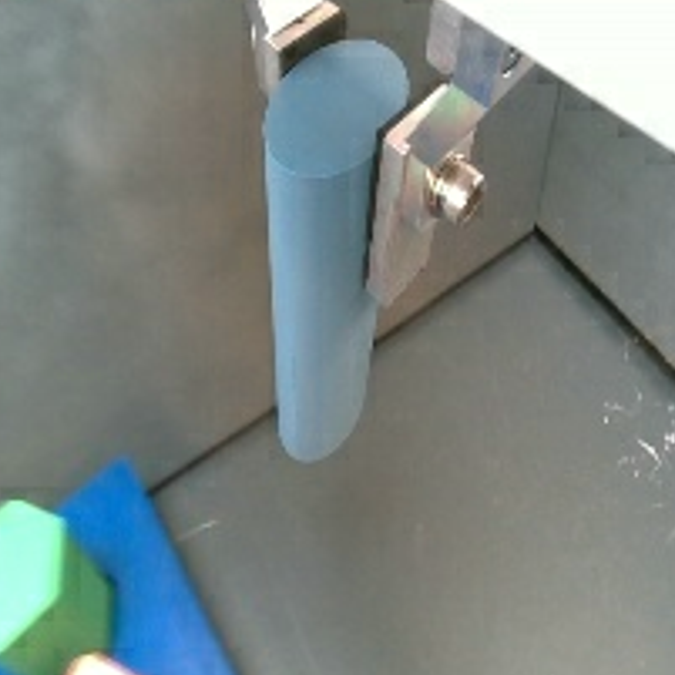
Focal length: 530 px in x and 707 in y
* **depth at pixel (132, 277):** 278 mm
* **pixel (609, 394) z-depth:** 326 mm
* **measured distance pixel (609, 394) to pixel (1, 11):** 368 mm
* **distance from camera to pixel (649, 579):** 274 mm
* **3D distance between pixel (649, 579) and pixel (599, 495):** 38 mm
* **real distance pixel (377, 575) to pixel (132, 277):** 176 mm
